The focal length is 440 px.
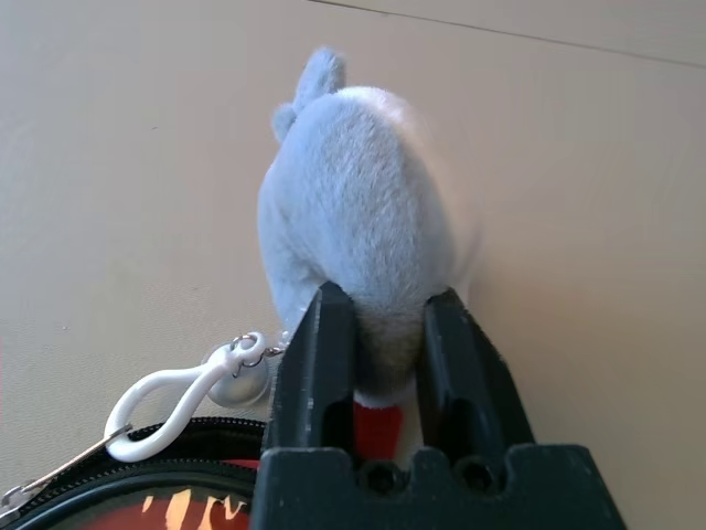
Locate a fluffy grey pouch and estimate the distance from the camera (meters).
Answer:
(354, 232), 0.105 meters

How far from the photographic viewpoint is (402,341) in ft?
0.344

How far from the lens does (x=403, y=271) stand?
10.3 centimetres

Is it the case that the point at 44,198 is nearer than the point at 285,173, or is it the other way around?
the point at 285,173

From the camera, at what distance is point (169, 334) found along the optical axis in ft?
0.515

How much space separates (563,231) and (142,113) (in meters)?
0.215

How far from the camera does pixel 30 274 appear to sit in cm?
17.5

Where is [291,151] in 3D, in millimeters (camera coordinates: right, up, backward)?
(-15, 31, -118)

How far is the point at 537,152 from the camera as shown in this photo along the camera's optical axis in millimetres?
203

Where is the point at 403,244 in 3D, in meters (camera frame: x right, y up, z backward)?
(0.013, 0.005, -0.103)

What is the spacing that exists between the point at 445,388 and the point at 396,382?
1.17 inches

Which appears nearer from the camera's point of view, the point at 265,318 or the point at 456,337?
the point at 456,337

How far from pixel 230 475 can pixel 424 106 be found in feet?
0.629

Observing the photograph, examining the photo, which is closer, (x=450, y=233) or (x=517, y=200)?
(x=450, y=233)

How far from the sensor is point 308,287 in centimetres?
12.4

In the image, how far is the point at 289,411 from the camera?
78mm

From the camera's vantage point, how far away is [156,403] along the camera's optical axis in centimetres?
14.4

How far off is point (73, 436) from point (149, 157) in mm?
131
